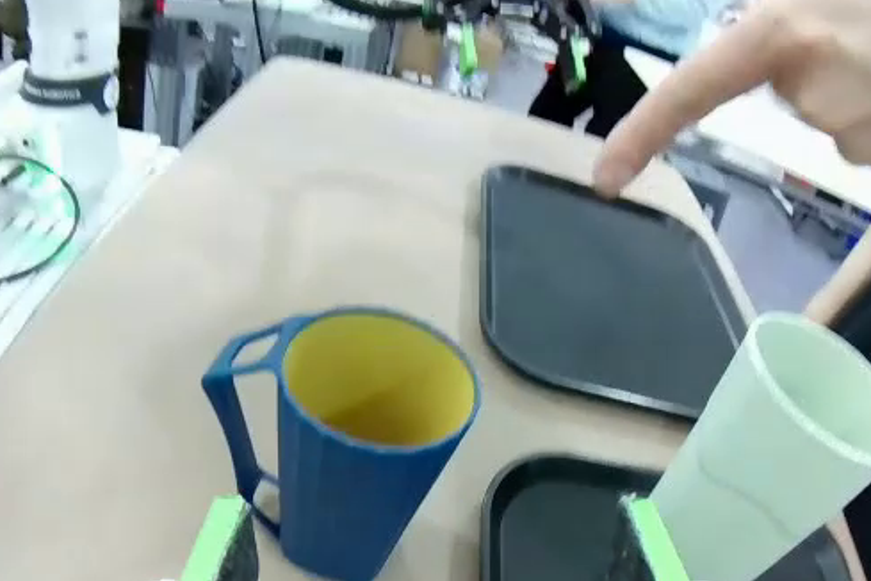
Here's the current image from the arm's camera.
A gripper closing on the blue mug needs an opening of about 9.9 cm.
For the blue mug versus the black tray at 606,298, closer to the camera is the blue mug.
